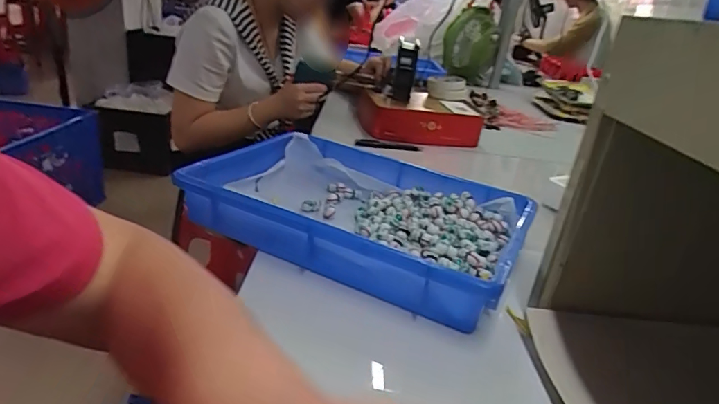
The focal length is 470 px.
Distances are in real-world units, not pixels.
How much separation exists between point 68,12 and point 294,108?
6.552 feet

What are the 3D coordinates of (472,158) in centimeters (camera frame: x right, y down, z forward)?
(22.7, -8.7, 94.9)

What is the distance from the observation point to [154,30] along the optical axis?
2.556 meters

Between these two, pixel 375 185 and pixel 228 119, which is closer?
pixel 375 185

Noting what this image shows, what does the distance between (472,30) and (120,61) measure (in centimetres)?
184.0

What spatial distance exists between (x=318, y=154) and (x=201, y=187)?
22.7 centimetres

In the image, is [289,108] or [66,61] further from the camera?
[66,61]

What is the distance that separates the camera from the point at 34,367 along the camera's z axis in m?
1.072

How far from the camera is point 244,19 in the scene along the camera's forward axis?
98.5cm

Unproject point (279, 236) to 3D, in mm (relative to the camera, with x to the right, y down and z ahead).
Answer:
(-82, 35, 482)

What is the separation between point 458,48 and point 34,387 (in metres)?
1.540

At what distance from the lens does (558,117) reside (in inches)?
50.32

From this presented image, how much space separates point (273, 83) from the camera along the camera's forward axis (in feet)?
3.700

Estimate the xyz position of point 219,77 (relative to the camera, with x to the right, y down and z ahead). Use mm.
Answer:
(-299, -268, 1007)

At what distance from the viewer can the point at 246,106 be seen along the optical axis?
1046mm

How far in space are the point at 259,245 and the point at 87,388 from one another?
867 millimetres

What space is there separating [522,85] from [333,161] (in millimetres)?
1276

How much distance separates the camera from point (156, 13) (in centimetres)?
255.8

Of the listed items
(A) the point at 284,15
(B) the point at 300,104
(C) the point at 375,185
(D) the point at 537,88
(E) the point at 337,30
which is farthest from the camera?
(D) the point at 537,88

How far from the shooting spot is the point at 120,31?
2403 millimetres

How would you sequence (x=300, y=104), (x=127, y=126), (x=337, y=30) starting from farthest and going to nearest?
(x=127, y=126), (x=337, y=30), (x=300, y=104)

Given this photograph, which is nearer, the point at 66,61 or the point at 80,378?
the point at 80,378

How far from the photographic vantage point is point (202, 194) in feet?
1.650
